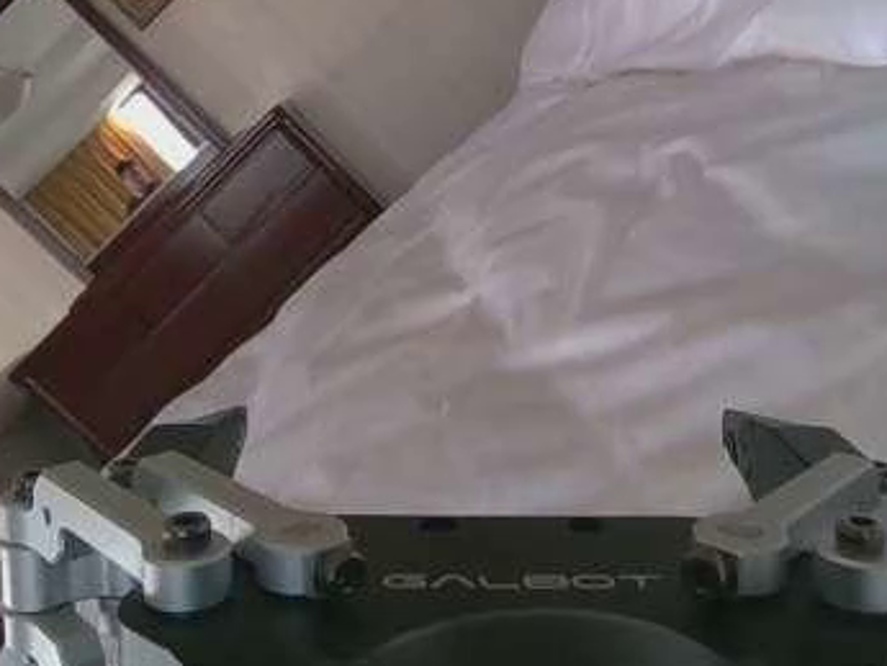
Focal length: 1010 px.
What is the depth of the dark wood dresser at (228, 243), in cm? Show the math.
Real size ≈ 114.7 cm
Edges: (57, 410), (324, 150)
Size in pixels = √((324 - 57)² + (410 - 150)²) = 373 px
Distance = focal length × real size / size in pixels = 1010 × 114.7 / 373 = 310.6 cm
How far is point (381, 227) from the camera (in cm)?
142.7
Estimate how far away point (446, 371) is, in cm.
71.4
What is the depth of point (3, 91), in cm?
335.5
